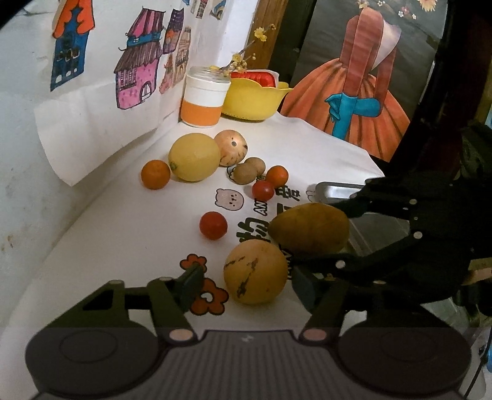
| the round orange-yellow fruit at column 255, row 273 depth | 14 cm |
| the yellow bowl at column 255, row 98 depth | 44 cm |
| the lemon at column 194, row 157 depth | 23 cm |
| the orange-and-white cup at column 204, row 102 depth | 37 cm |
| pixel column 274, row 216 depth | 26 cm |
